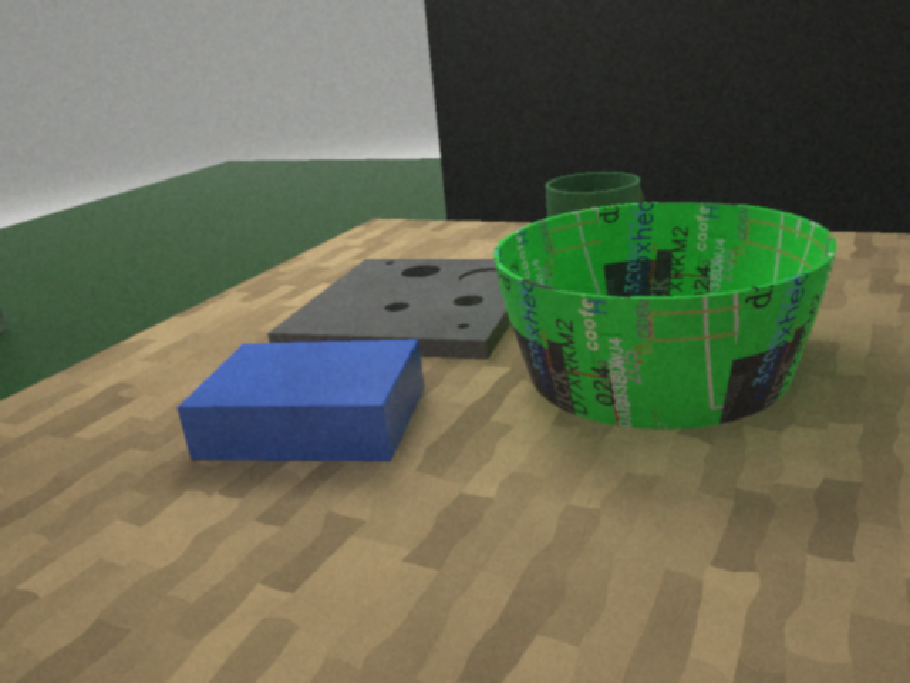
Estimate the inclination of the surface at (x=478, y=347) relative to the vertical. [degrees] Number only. 2
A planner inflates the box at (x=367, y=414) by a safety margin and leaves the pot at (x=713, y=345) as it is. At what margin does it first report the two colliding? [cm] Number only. 6.4
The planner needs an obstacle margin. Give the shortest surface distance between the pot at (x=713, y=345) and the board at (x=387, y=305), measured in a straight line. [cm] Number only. 3.0
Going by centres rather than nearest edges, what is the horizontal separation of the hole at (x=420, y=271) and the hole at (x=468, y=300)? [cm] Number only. 10.5
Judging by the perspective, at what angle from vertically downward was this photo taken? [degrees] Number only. 67
